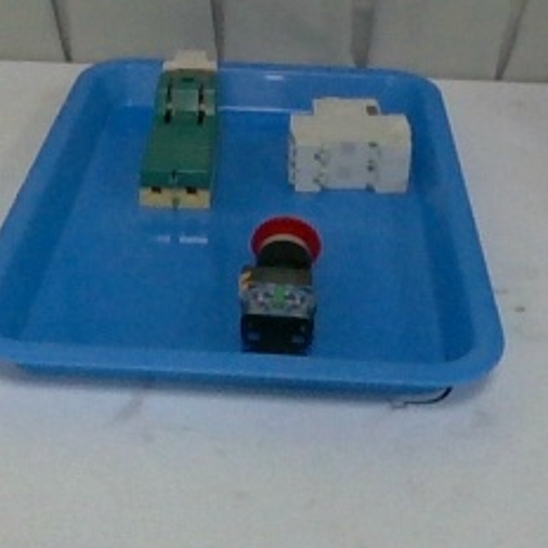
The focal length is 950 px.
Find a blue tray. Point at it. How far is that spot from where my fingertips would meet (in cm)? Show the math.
Where the fingertips would meet: pixel (327, 365), depth ≈ 10.2 cm
Blue tray: pixel (100, 284), depth ≈ 53.0 cm
Ahead = object depth - fingertip depth = 53.0 - 10.2 = 42.8 cm
Right of the fingertips ≈ -9.0 cm
Down from the fingertips ≈ 4.4 cm
Total distance = sqrt(ahead^2 + right^2 + down^2) = sqrt(42.8^2 + (-9.0)^2 + 4.4^2) = 44.0 cm
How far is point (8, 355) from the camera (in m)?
0.436
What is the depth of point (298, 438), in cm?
43.4
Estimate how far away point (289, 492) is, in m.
0.409
